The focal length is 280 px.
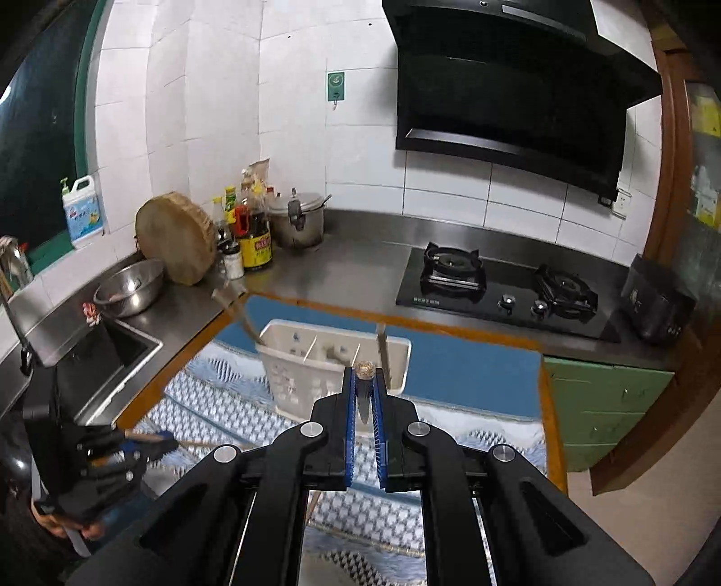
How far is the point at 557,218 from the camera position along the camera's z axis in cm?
85.6

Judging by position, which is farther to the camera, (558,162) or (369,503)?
(558,162)

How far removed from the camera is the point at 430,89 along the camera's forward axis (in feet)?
2.29

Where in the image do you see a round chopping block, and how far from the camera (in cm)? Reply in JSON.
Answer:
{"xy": [175, 239], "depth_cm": 70.5}

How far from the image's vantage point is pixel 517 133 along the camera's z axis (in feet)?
2.27

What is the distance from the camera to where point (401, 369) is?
35.1cm

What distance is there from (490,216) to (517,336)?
0.55 m

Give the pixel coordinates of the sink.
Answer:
(108,356)

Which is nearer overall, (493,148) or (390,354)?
(390,354)

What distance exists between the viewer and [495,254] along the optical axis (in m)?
0.99

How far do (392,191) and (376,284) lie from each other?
1.453 ft

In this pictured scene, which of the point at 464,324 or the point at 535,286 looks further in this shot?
the point at 535,286

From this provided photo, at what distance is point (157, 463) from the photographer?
0.977ft

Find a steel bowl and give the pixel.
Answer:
[130, 288]

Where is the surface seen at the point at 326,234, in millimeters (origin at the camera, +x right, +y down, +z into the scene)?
(-140, -314, 1169)

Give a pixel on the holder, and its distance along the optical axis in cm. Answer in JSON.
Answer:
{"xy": [333, 365], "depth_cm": 30.9}

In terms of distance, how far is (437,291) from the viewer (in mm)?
787

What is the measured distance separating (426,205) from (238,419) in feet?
3.15

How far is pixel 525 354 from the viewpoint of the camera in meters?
0.48

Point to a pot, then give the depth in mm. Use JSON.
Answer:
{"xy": [299, 221], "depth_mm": 851}

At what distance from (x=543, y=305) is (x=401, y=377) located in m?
0.59

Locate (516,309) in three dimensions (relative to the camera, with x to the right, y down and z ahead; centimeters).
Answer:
(45.3, 0.9, 71.2)

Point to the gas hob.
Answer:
[504,288]
